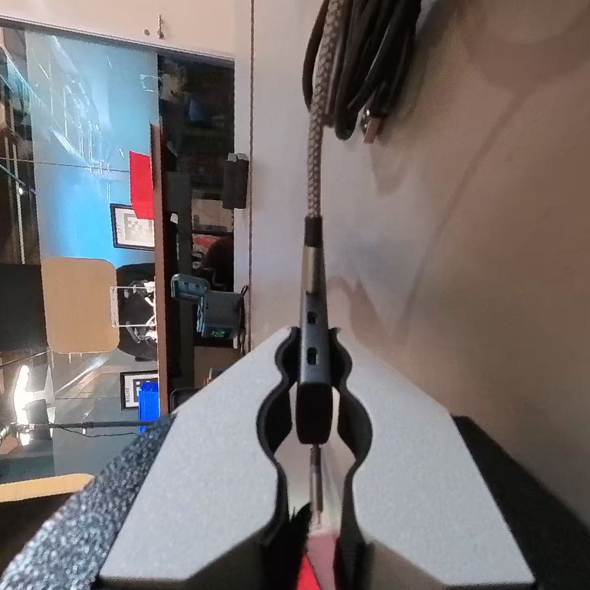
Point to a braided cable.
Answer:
(314, 171)

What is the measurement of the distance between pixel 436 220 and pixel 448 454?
87 millimetres

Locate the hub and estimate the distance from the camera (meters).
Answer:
[314, 335], 0.125 meters

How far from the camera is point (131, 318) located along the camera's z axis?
2.13 metres

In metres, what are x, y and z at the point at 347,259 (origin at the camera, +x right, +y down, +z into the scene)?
(0.027, -0.015, 0.224)

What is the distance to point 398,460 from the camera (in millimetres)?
79

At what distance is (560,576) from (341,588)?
0.17 meters

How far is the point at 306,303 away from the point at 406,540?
3.33 inches

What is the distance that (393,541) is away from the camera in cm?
6.2

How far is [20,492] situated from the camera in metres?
0.46

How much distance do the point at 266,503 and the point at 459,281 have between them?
9.0 cm

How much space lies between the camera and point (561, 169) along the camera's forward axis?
0.324 feet

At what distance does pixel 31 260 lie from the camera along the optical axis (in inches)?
147.15

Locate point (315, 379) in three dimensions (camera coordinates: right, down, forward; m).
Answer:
(0.005, 0.022, 0.106)

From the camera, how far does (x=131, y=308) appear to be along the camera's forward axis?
214.5 cm

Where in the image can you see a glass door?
(63,249)

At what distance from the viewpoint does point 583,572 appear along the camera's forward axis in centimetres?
5.7
